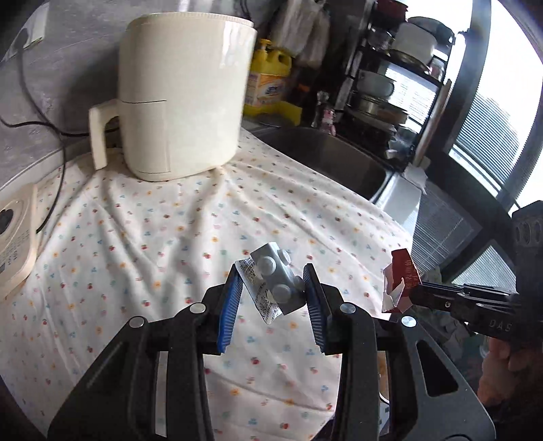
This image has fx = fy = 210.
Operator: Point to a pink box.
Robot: This photo doesn't show any pink box.
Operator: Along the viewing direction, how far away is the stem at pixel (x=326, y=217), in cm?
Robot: This photo doesn't show any stem.
Operator: What distance separates the cloth at pixel (x=135, y=244) from the camera, in cm?
Robot: Maybe 21 cm.
